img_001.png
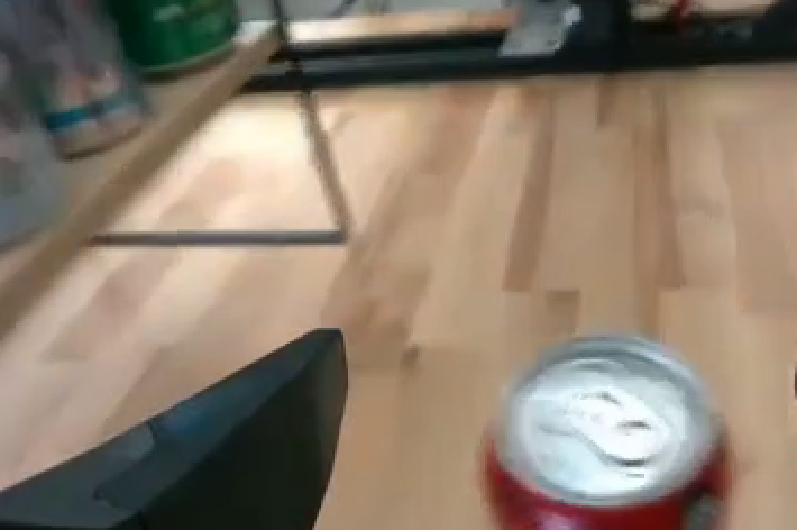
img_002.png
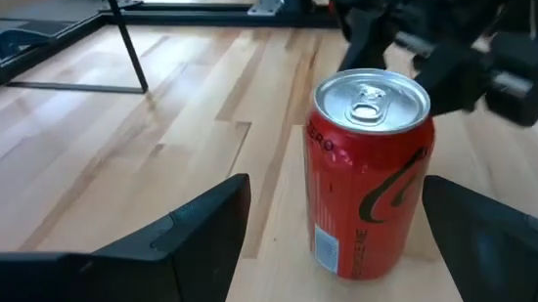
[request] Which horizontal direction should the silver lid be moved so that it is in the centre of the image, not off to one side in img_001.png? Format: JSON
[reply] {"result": "left"}
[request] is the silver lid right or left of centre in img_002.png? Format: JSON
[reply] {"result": "right"}
